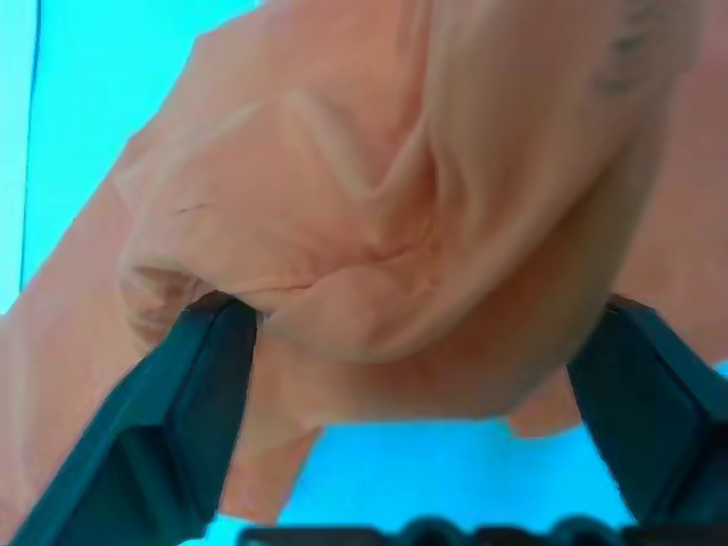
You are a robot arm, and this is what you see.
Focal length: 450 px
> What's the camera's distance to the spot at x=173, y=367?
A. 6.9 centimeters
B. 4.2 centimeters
A
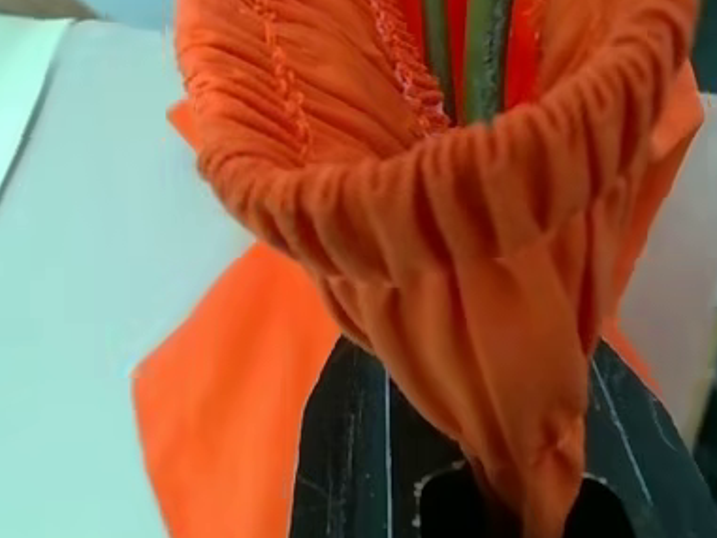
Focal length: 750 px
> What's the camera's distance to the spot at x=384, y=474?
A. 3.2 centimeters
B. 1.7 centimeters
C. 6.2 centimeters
C
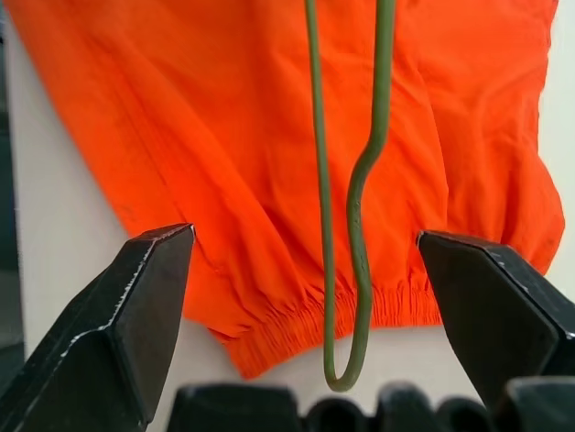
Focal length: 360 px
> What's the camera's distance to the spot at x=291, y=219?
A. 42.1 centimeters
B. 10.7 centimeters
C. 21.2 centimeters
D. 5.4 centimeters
C
